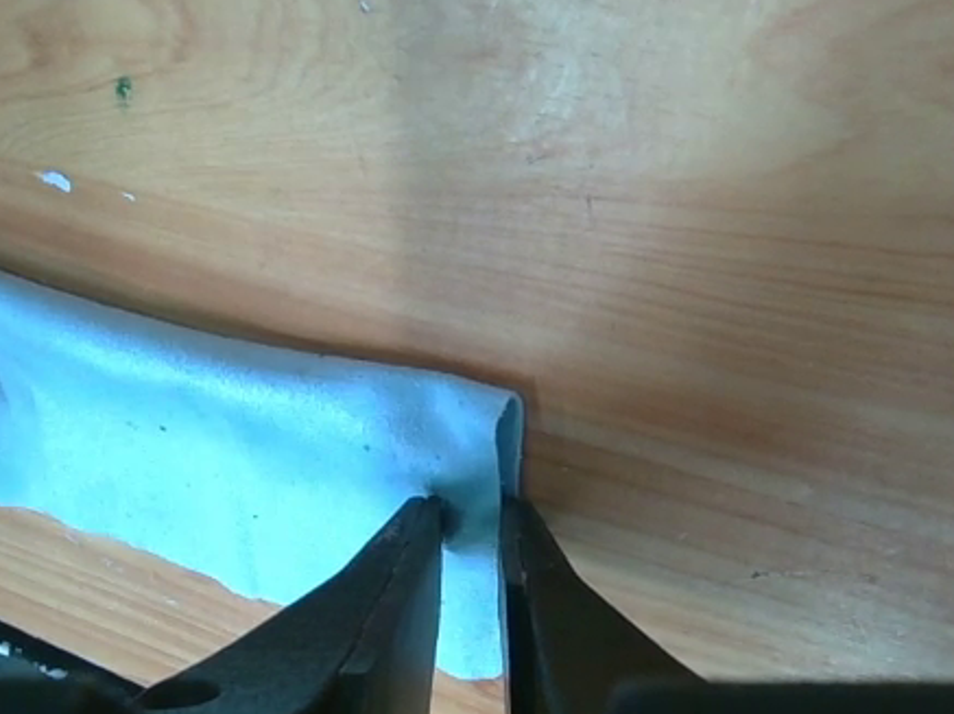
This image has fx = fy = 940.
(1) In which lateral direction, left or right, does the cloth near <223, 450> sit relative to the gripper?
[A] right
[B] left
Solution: [B]
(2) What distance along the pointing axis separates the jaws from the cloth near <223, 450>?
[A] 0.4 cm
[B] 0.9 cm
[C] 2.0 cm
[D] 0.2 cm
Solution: [C]
